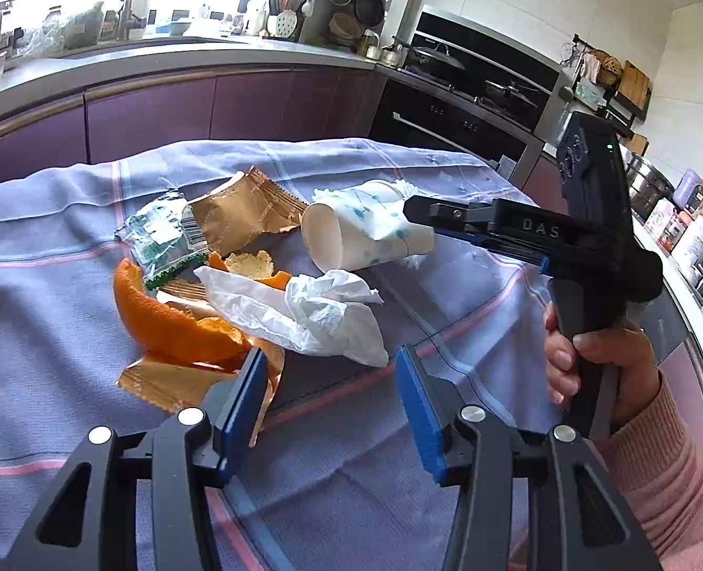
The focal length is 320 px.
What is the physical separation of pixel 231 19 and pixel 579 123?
5.349ft

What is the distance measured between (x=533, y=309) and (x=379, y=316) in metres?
0.17

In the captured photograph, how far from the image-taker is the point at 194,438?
0.07 metres

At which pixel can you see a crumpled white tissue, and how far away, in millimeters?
[323, 316], 145 millimeters

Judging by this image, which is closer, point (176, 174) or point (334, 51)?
point (176, 174)

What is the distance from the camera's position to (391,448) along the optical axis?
6.01 inches

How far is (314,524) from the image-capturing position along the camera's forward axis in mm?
113

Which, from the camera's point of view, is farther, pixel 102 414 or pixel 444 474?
pixel 102 414

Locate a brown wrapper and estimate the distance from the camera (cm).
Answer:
(244, 211), 21.7 cm

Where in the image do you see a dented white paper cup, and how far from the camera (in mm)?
(365,234), 208 mm

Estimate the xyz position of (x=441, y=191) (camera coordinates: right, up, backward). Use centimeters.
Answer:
(12.5, 12.8, -41.7)

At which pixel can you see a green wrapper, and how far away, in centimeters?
[165, 237], 17.4 centimeters

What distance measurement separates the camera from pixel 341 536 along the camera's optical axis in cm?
11.2

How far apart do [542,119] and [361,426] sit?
6.356 ft

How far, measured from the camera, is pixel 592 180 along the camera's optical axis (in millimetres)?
147

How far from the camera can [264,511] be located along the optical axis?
110 mm

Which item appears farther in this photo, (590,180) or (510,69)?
(510,69)

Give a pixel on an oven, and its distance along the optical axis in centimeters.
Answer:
(459, 117), 130.9 centimeters

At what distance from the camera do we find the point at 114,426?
10.8 cm

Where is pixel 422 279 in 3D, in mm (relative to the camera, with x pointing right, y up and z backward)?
(59, 4, -265)

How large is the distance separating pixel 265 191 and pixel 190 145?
0.439 ft

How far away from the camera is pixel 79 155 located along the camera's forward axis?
0.38 meters

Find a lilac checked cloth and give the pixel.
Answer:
(40, 431)
